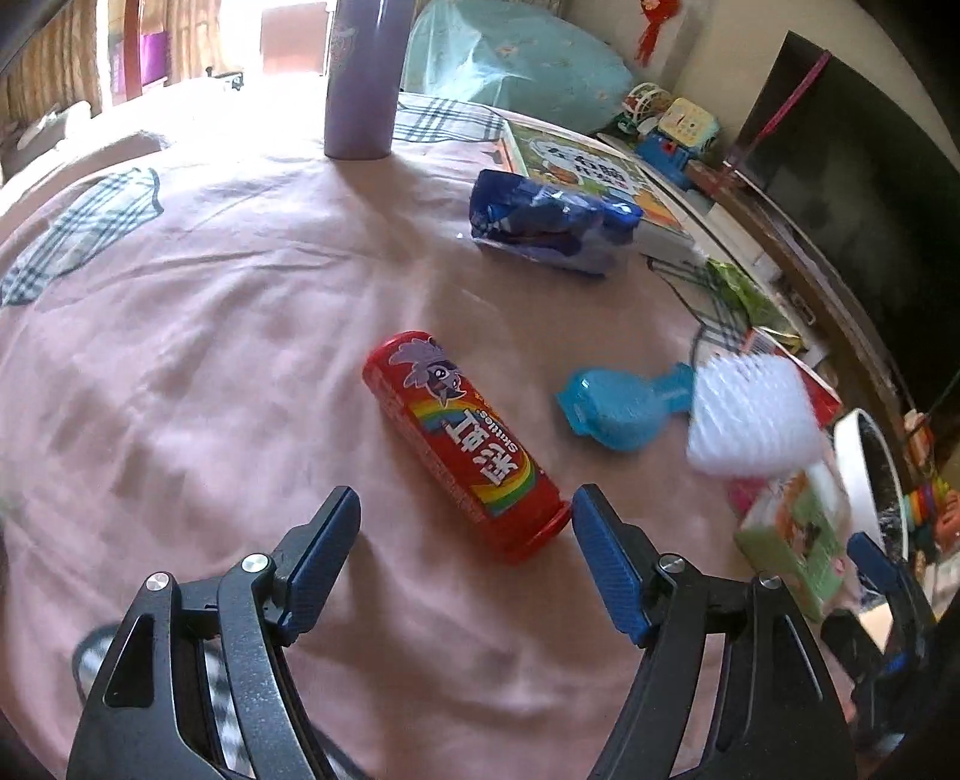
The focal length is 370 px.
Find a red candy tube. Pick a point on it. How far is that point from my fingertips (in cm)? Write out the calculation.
Where the fingertips would meet: at (460, 490), depth ≈ 13.1 cm
Red candy tube: at (462, 432), depth ≈ 12.0 cm
Forward = object depth − fingertip depth = 12.0 − 13.1 = -1.1 cm
Right of the fingertips ≈ 0.0 cm
Down from the fingertips ≈ -2.2 cm
Straight-line distance = √(forward² + right² + down²) = √((-1.1)² + 0.0² + (-2.2)²) = 2.5 cm
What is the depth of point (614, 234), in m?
0.18
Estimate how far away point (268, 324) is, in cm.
15.3
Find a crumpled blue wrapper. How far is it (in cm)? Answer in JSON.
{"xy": [552, 221], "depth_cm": 17.8}
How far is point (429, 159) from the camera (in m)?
0.28
